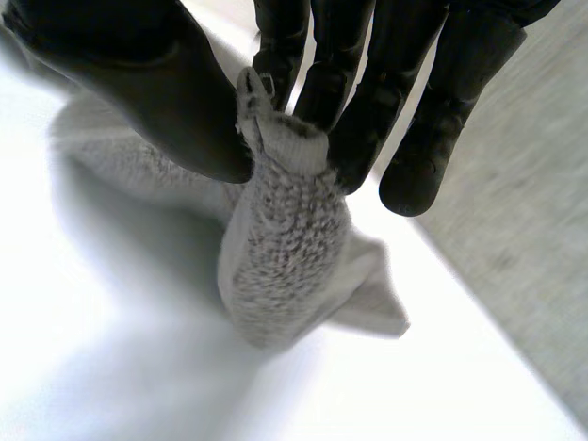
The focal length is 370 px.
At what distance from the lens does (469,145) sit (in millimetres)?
618

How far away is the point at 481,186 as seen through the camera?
0.605m

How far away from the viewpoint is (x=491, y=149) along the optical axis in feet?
1.956

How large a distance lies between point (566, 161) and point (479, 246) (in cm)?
17.2

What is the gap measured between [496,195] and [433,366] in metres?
0.313

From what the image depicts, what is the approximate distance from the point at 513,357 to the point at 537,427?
103 mm

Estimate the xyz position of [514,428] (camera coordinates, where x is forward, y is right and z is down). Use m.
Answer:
(0.431, 0.255, 0.240)

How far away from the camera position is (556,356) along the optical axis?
0.535 m

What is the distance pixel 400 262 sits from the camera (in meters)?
0.534

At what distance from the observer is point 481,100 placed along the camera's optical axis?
60.6 cm

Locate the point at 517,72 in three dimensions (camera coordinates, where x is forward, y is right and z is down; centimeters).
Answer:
(57.2, 34.7, -23.1)

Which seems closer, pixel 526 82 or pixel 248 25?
pixel 526 82

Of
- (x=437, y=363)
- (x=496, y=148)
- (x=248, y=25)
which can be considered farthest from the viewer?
(x=248, y=25)

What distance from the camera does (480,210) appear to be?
60.6 cm

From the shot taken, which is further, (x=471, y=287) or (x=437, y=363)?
(x=471, y=287)

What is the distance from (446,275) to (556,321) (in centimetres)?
15.8

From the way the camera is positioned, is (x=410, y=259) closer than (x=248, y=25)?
Yes

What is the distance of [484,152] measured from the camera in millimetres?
602

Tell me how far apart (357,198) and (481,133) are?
23.1 centimetres

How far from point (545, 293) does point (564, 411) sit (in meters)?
0.162

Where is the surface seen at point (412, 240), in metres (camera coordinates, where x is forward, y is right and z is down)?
(0.613, 0.194, 0.033)

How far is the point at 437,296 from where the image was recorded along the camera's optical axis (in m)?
0.533

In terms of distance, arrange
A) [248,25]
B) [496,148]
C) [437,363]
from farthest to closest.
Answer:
[248,25], [496,148], [437,363]
